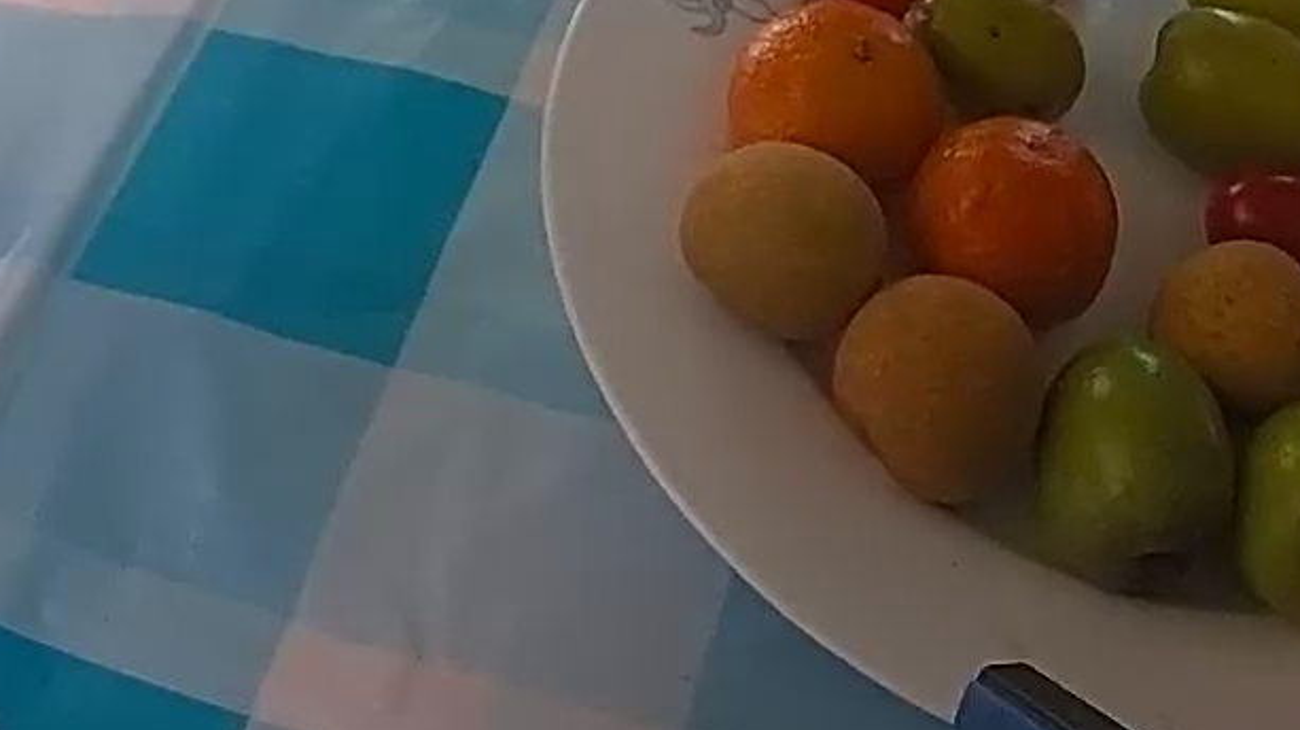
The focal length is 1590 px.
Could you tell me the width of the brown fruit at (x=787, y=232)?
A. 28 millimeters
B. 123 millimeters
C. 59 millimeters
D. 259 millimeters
A
